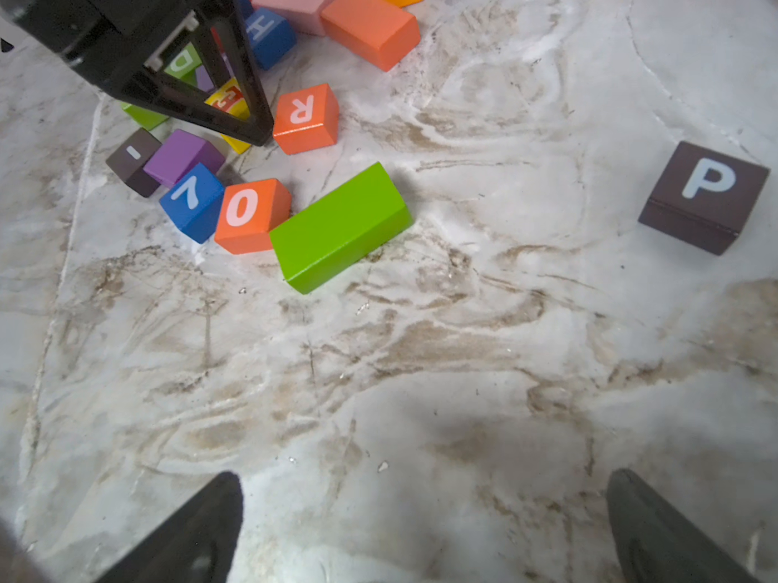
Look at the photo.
The lateral offset of the green bar at (341, 226) from the gripper fingertips is 3.8cm to the left.
Measured along the approach axis, the fingertips are short of the green bar at (341, 226) by 9.2cm.
To face the green bar at (341, 226) head-on, the arm should shift in its camera frame up.
